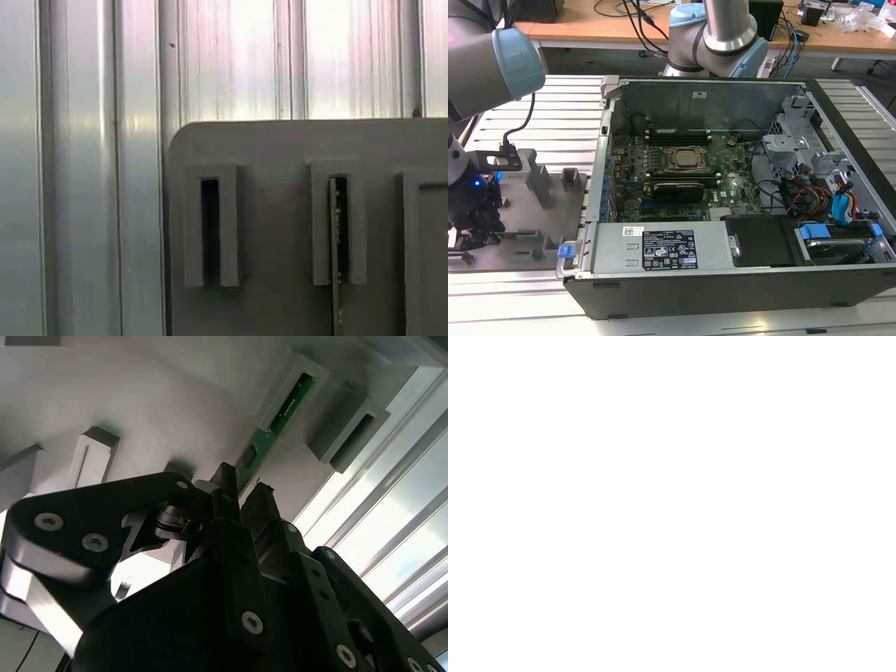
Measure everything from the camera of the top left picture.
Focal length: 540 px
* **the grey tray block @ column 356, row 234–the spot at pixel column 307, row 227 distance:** 2.3 centimeters
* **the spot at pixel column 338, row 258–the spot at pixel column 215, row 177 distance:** 4.2 centimeters
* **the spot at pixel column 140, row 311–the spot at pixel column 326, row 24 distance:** 11.4 centimeters
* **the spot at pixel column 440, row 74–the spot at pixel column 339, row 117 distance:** 3.7 centimeters
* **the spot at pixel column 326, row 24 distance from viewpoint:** 18.1 centimeters
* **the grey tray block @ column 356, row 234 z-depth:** 14.9 centimeters
